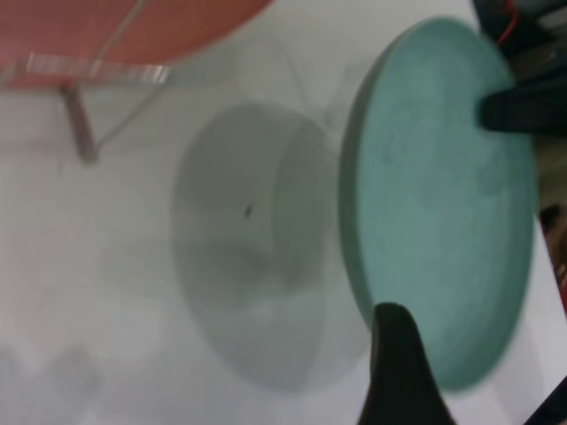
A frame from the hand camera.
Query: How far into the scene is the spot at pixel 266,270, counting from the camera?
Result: 0.354 m.
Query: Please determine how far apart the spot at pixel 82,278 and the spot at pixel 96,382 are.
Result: Looks like 0.051 m.
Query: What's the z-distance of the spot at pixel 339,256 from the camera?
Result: That's 0.409 m.
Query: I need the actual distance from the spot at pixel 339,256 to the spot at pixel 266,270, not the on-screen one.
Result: I'd say 0.077 m.
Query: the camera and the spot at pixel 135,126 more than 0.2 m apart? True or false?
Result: true
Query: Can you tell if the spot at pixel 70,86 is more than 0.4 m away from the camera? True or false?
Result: false
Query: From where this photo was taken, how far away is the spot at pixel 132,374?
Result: I'd say 0.275 m.
